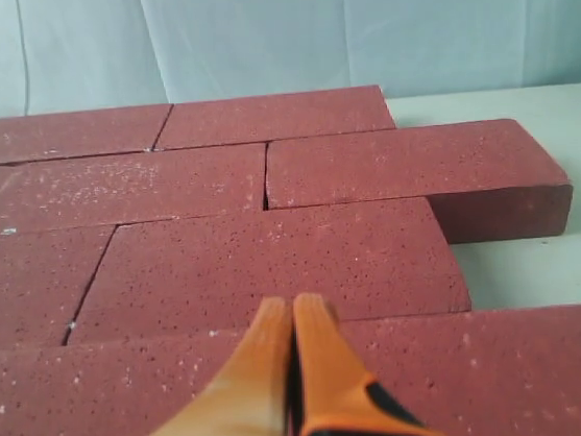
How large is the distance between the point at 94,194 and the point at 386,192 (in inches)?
9.55

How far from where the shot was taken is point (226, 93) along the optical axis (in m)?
0.689

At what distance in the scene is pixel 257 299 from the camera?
31.4cm

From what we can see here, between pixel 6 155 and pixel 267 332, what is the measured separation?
1.667 feet

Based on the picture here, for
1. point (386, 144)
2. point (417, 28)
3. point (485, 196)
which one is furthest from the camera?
point (417, 28)

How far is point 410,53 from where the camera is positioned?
2.147 ft

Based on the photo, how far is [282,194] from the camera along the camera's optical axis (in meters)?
0.407

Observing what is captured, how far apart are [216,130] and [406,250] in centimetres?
25.8

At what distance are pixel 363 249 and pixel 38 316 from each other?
0.682 feet

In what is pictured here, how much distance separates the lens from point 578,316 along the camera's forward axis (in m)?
0.279

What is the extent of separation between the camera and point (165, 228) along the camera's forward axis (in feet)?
1.259

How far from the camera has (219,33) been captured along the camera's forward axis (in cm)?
64.7

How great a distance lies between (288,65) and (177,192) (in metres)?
0.313

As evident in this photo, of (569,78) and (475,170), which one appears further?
(569,78)

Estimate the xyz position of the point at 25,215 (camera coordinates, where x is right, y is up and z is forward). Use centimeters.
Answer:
(-21.3, 0.2, 42.1)

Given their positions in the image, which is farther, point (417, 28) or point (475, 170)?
point (417, 28)

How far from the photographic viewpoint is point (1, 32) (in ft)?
2.146

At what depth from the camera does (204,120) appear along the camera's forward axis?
53.9cm

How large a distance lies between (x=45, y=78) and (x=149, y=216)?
0.401m

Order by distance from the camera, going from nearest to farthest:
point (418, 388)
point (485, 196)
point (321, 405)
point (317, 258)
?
point (321, 405)
point (418, 388)
point (317, 258)
point (485, 196)

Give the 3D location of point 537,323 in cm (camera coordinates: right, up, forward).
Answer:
(13.2, -5.7, 27.8)

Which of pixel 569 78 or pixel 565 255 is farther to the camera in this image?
pixel 569 78

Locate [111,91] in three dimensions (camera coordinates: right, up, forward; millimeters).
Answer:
(-241, 171, 692)
